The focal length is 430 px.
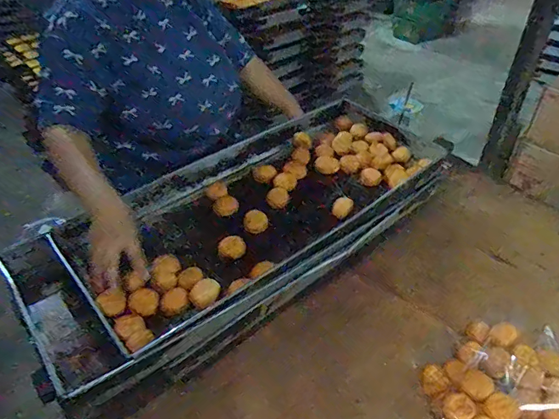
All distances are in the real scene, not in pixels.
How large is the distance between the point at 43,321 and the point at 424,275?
77.6 centimetres

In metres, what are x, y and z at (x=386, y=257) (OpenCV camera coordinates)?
(0.254, 0.114, 1.024)

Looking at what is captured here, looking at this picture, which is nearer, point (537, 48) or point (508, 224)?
point (508, 224)

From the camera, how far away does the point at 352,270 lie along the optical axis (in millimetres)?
985

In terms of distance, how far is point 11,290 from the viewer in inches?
28.04

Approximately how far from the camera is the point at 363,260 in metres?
1.014

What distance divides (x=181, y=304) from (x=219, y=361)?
130 mm

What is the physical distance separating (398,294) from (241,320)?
1.230 feet

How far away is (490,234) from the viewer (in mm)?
1074

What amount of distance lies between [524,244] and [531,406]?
1.439 feet

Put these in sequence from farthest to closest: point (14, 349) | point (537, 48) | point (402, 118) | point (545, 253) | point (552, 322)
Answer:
point (537, 48) > point (402, 118) > point (545, 253) > point (552, 322) > point (14, 349)

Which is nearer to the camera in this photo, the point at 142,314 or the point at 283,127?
the point at 142,314

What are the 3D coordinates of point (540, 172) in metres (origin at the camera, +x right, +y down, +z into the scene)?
(1.277, -0.181, 2.111)

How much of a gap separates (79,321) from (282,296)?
0.359 metres

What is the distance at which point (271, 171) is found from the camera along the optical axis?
106.6 centimetres

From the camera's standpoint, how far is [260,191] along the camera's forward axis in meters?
1.024

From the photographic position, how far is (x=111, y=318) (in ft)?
2.420

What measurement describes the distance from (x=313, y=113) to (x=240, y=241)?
20.22 inches

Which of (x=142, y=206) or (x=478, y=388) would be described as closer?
(x=478, y=388)

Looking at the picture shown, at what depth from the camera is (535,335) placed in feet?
2.807

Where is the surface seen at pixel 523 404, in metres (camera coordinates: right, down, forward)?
(0.403, 0.322, 0.713)

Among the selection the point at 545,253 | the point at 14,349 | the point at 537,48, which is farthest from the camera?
the point at 537,48

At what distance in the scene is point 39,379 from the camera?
2.258 ft
